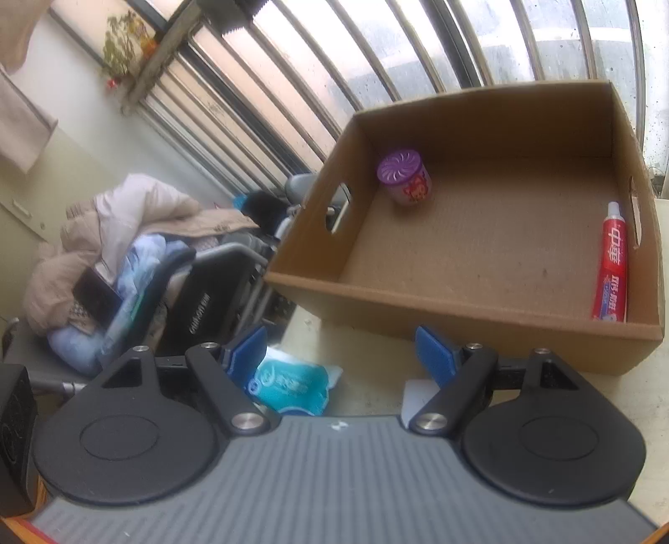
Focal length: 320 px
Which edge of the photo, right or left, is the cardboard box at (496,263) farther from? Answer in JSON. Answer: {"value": "left"}
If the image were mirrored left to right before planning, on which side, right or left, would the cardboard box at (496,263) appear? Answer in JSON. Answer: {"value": "left"}
